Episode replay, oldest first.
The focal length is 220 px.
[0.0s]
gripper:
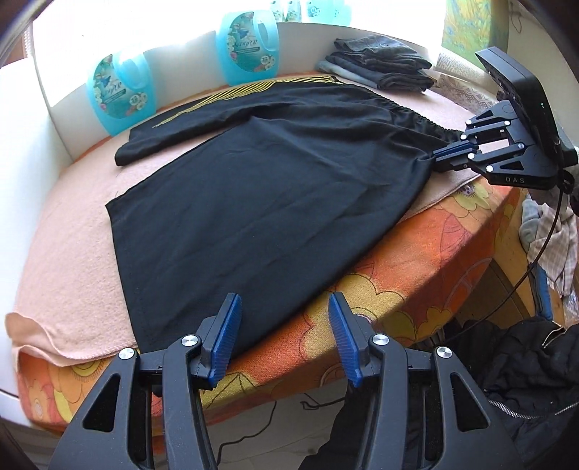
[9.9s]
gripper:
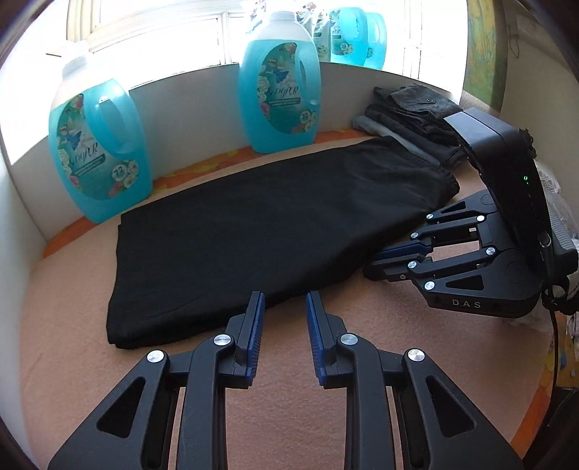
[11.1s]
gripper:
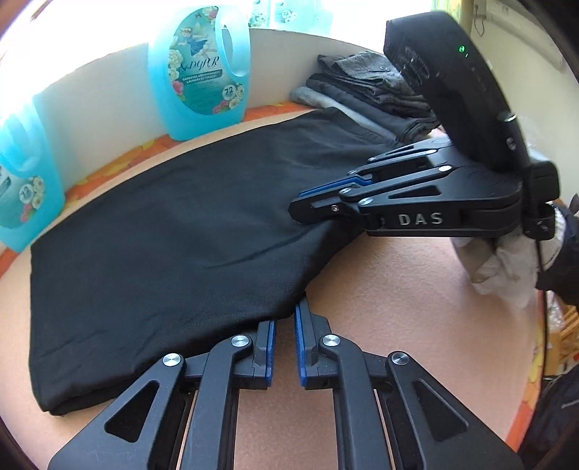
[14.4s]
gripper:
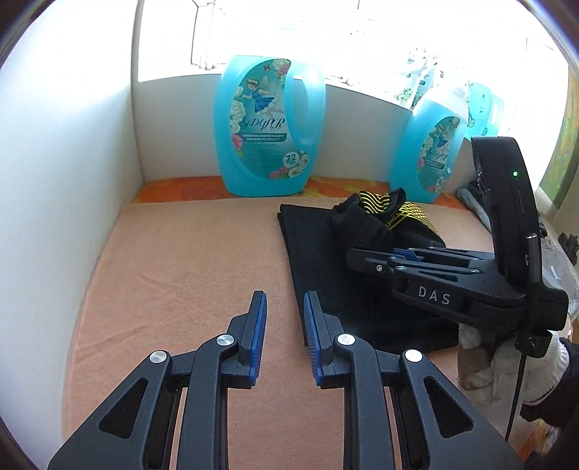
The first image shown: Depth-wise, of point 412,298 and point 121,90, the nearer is point 412,298.
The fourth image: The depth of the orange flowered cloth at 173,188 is 36 cm.
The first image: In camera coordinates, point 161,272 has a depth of 14 cm.
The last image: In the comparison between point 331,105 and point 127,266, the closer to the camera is point 127,266.
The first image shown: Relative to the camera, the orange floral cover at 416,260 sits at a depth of 14 cm.
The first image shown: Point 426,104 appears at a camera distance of 39 cm.
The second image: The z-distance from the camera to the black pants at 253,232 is 23 cm.
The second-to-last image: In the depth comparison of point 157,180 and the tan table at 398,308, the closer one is the tan table at 398,308.
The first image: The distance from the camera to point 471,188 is 19 cm.
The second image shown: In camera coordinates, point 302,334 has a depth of 15 cm.
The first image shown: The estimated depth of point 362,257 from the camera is 15 cm.
